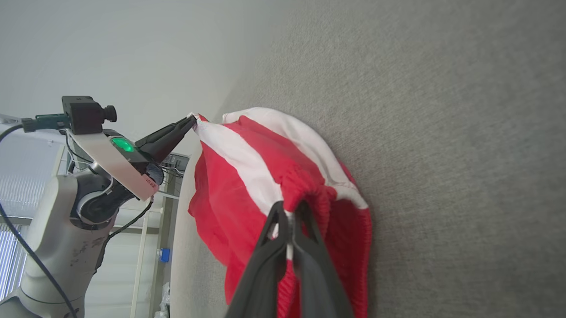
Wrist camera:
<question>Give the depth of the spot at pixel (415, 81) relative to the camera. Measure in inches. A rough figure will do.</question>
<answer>~6 in</answer>
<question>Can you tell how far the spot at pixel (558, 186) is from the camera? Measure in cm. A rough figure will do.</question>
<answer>~9 cm</answer>
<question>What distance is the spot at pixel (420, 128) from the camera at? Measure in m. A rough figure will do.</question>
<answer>~0.14 m</answer>
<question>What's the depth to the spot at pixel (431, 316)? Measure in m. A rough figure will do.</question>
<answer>~0.11 m</answer>
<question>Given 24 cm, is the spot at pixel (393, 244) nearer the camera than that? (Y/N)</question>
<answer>Y</answer>
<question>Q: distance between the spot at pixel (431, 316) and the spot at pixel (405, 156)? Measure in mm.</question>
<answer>~85 mm</answer>
